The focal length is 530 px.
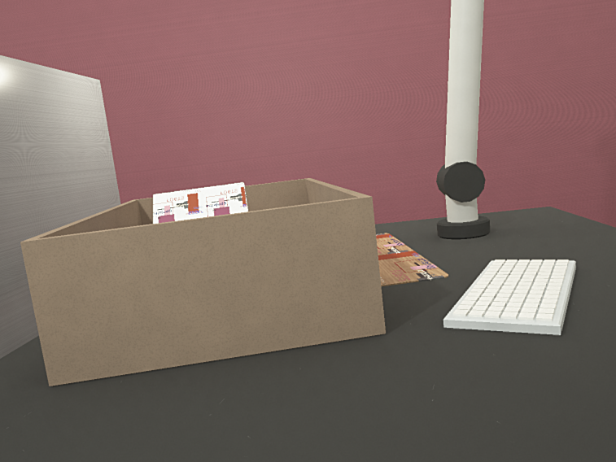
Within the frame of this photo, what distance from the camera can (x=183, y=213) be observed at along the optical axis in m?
0.736

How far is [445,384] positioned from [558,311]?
8.15 inches

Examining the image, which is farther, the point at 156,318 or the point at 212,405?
the point at 156,318

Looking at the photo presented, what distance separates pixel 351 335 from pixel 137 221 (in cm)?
66.2

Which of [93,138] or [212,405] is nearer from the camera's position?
[212,405]

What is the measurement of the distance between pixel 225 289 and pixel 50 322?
0.201 metres

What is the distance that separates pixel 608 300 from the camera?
68.1 centimetres

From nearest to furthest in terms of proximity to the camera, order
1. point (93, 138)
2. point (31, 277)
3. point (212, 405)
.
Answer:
point (212, 405) → point (31, 277) → point (93, 138)

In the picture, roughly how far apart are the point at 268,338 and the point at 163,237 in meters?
0.172

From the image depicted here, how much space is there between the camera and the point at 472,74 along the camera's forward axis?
114.3 cm

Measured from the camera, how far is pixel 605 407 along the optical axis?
0.433m

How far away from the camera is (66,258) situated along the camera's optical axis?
1.948 ft

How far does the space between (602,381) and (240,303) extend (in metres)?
0.379

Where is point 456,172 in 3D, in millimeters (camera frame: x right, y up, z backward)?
(328, 128, -1163)

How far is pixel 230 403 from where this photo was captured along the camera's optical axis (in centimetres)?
51.8

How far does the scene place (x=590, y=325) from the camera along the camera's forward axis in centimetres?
60.6

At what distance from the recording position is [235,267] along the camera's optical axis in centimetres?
61.8

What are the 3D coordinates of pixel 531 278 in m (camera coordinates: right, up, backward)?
(0.321, -0.068, -0.758)

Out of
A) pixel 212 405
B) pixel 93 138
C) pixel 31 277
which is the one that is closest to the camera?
pixel 212 405

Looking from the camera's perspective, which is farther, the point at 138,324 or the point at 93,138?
the point at 93,138

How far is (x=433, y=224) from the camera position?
1.417m

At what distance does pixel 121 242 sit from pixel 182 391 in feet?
0.589

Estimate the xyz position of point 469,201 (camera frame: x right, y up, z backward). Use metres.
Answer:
(0.357, 0.066, -1.171)
